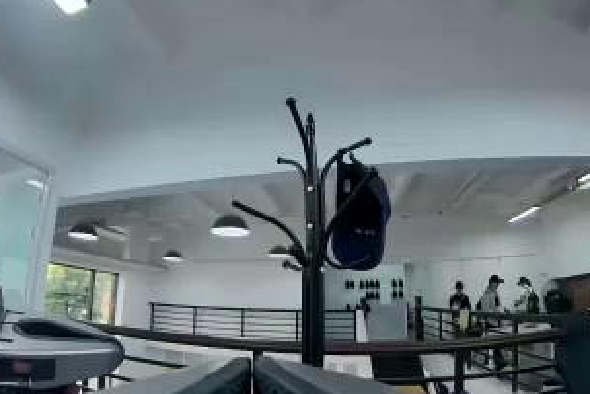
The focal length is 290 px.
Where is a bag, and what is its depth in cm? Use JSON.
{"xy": [357, 217], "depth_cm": 70.2}
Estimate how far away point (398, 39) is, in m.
2.094
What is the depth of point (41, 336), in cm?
21.1
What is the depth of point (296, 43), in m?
2.353
